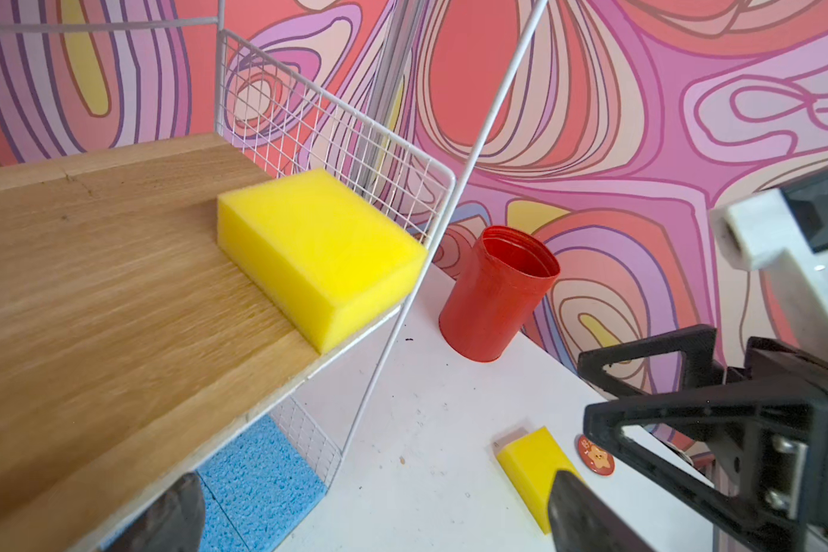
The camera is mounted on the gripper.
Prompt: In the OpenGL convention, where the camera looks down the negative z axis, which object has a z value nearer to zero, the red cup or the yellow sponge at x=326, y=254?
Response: the yellow sponge

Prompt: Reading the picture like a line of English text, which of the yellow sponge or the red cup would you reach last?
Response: the red cup

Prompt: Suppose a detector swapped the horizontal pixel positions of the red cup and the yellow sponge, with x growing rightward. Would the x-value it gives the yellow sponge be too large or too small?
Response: too large

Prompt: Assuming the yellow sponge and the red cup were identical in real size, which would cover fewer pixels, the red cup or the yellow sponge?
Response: the red cup

